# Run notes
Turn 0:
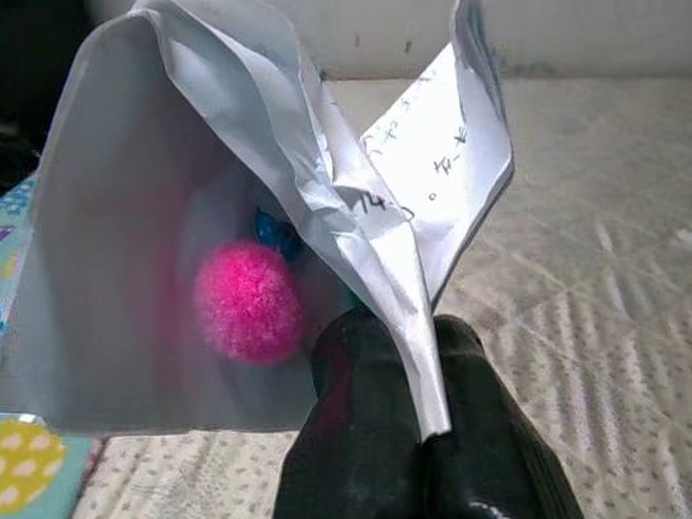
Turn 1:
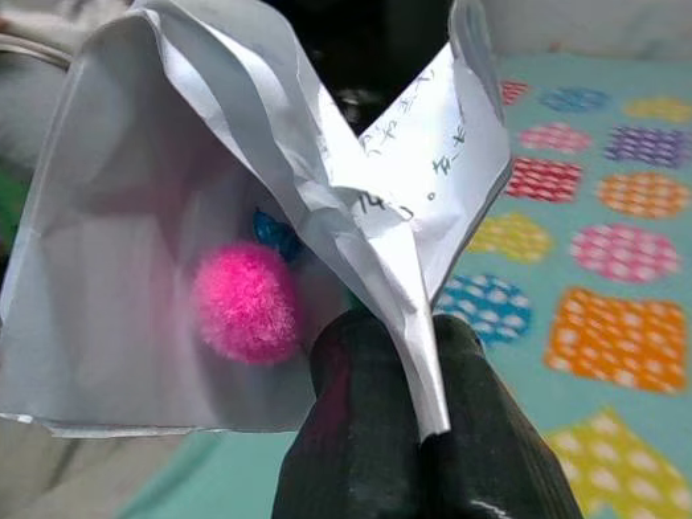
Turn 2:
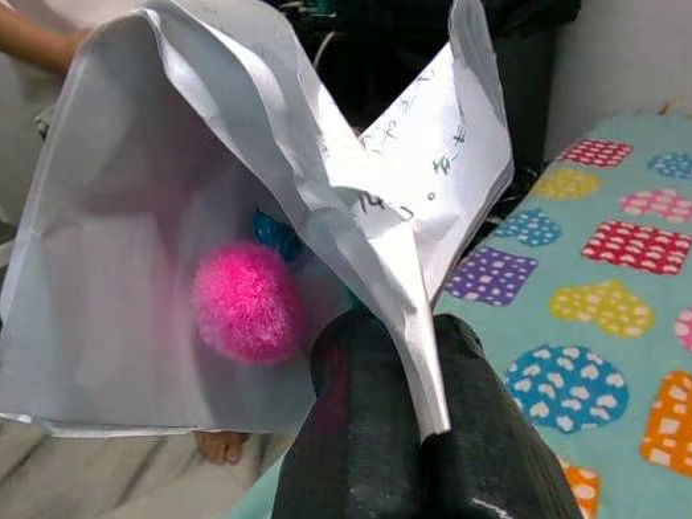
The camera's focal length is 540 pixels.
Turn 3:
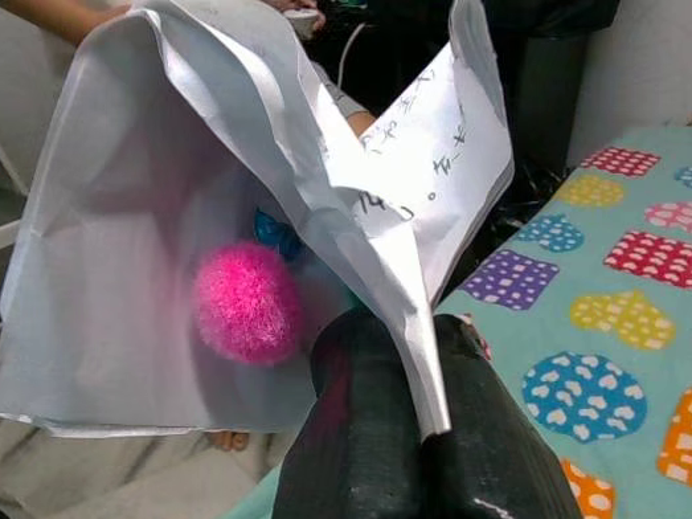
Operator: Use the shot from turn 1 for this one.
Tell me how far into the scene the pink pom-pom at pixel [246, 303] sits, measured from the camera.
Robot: Approximately 0.10 metres.
